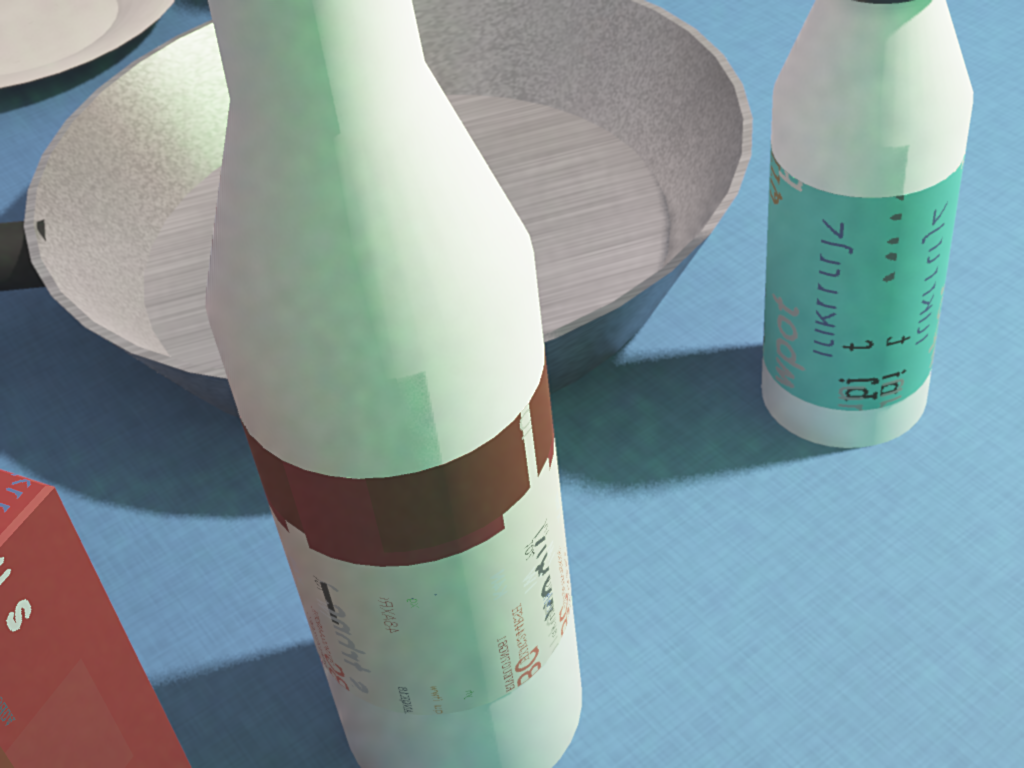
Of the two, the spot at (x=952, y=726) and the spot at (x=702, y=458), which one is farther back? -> The spot at (x=702, y=458)
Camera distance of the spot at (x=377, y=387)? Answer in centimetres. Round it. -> 23 cm
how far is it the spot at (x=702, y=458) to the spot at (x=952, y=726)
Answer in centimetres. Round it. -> 10 cm
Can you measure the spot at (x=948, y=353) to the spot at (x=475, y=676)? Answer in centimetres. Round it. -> 20 cm
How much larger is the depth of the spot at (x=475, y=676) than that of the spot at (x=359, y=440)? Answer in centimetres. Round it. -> 5 cm
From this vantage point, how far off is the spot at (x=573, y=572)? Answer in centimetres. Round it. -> 37 cm
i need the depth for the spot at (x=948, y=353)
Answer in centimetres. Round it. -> 41 cm
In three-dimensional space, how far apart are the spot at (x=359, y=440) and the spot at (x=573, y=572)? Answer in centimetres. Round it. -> 15 cm
